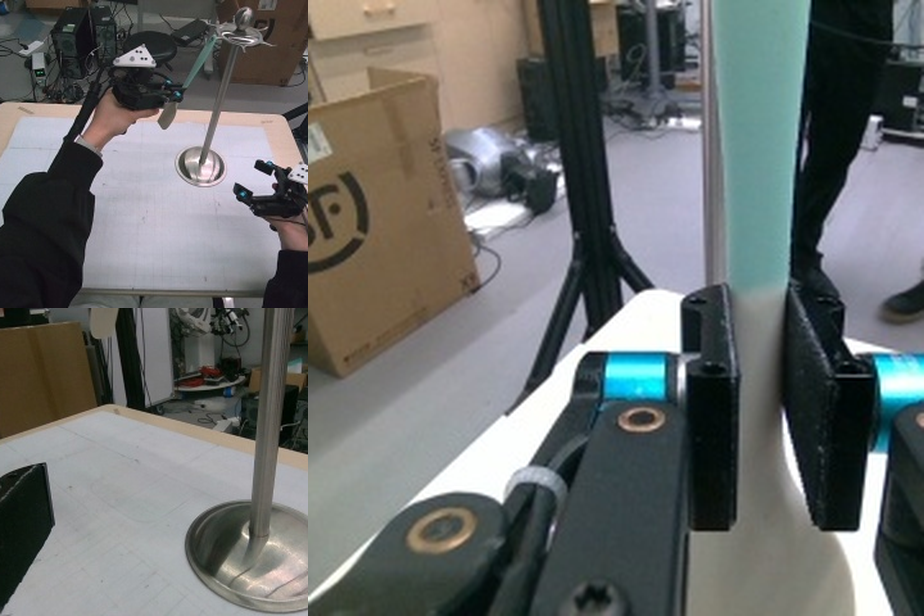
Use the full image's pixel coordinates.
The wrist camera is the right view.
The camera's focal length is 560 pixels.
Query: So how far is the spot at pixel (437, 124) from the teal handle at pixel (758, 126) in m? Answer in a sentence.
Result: The real-world distance between the spot at pixel (437, 124) and the teal handle at pixel (758, 126) is approximately 1.74 metres.
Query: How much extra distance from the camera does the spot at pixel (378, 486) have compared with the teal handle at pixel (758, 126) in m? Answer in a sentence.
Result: Behind the teal handle at pixel (758, 126), at a greater camera distance, sits the spot at pixel (378, 486), by 1.22 metres.
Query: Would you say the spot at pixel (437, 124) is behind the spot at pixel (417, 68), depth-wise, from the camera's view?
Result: No
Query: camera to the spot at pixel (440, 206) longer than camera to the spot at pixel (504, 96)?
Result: No
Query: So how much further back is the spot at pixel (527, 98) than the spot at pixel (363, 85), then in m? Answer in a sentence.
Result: Along the optical axis, the spot at pixel (527, 98) is offset behind the spot at pixel (363, 85) by 0.51 metres.
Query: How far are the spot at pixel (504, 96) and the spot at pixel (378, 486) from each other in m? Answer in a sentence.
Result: The distance of the spot at pixel (504, 96) from the spot at pixel (378, 486) is about 2.44 metres.
